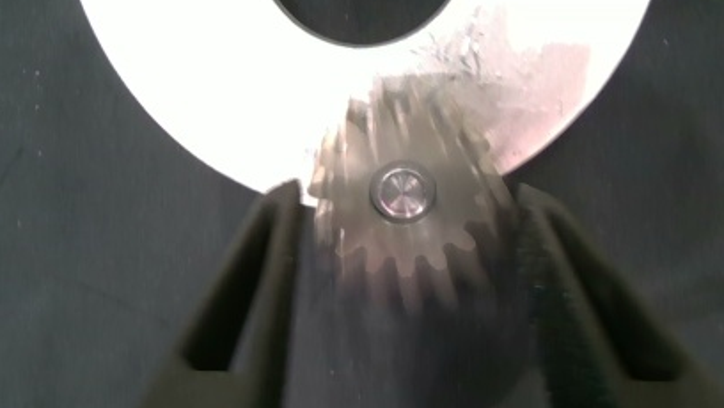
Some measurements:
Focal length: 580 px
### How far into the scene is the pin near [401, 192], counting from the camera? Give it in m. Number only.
0.11

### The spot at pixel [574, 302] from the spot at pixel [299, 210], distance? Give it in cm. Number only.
5

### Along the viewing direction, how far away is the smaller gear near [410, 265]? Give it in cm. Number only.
11

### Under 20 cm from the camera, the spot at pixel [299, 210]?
yep

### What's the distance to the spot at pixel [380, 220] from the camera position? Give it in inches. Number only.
4

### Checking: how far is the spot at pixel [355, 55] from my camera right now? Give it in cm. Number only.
15

